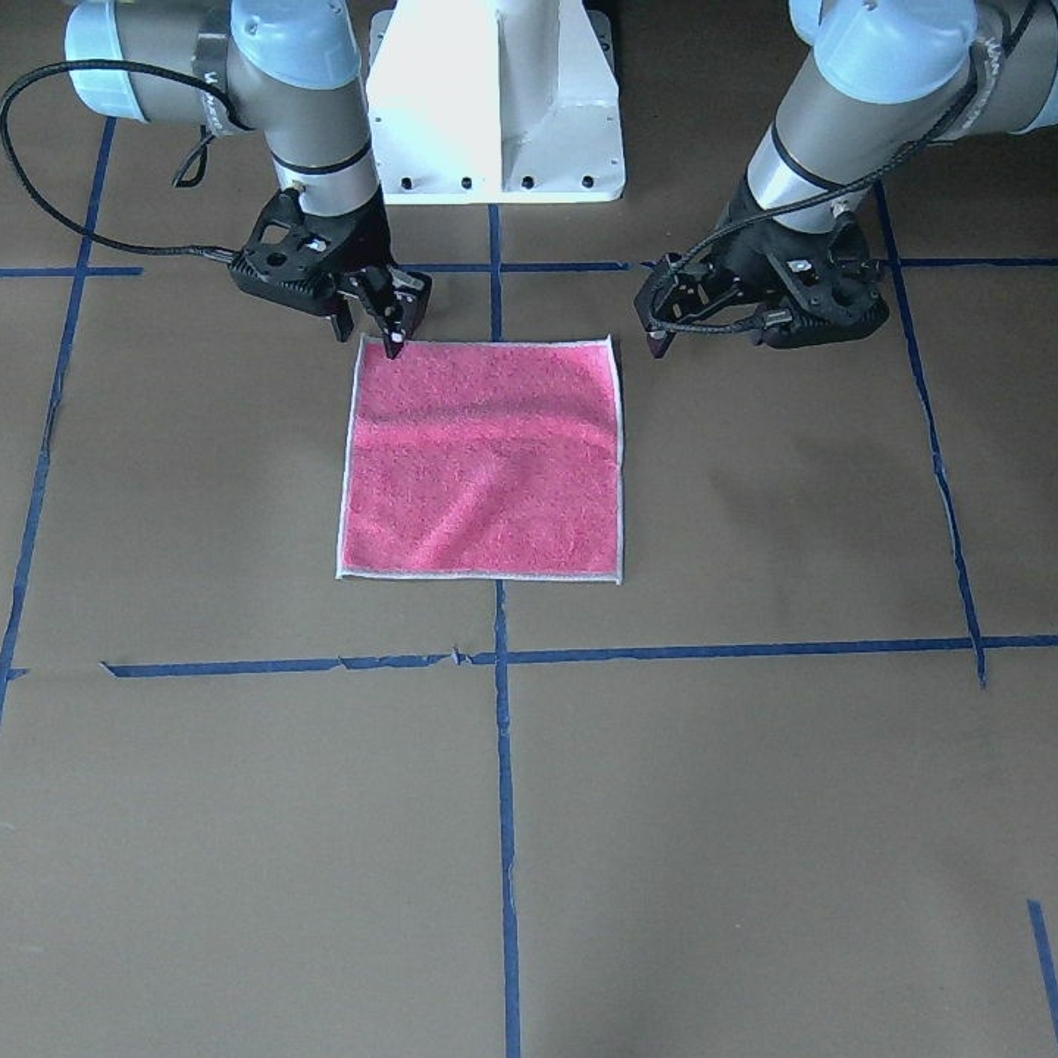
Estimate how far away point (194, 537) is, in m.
0.871
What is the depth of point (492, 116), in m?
0.975
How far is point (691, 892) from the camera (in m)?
0.771
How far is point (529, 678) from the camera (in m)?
0.826
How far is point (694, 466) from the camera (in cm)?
91.8
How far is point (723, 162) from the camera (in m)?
1.064
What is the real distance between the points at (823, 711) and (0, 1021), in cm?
64.9
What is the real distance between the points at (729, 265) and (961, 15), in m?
0.208
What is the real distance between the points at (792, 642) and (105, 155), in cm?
83.1
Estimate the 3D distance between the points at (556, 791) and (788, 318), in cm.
39.8
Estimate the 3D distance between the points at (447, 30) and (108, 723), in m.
0.675
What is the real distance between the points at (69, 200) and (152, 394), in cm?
25.3
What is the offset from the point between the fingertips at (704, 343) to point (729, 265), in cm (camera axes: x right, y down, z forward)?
0.1, -3.0, -12.2
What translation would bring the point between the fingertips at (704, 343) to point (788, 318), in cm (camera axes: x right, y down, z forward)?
3.0, 1.8, -17.9
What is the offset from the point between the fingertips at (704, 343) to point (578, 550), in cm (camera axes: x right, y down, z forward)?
-10.2, 16.9, 5.5
